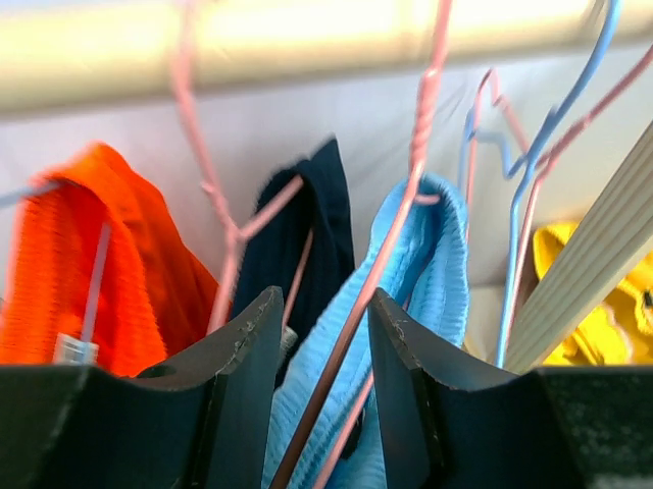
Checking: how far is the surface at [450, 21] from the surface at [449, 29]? The distance of the surface at [450, 21] from the surface at [449, 29] is about 0.1 inches.
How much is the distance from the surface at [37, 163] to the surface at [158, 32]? The surface at [158, 32] lies at a distance from the surface at [37, 163] of about 16.5 inches.
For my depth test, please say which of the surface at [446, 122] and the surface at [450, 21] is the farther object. Checking the surface at [446, 122] against the surface at [450, 21], the farther from the camera turns out to be the surface at [446, 122].
